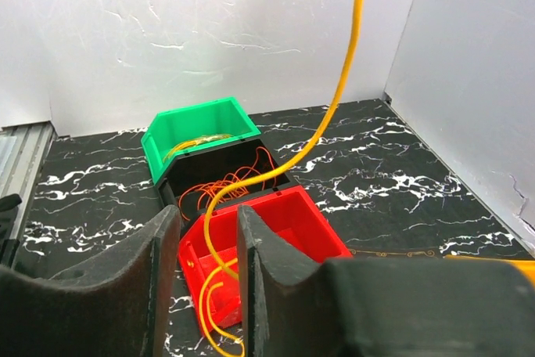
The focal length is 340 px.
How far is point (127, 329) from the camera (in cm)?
7.3
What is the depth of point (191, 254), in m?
0.417
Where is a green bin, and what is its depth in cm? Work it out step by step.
Position in the image: (214, 117)
Edges: (145, 153), (241, 108)
Size in the image = √((241 − 145)² + (153 − 108)²) = 106 px
Real size ≈ 18.0 cm
Depth = focal length × real size / size in the image = 340 × 18.0 / 106 = 57.7 cm
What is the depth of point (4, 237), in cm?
49.6
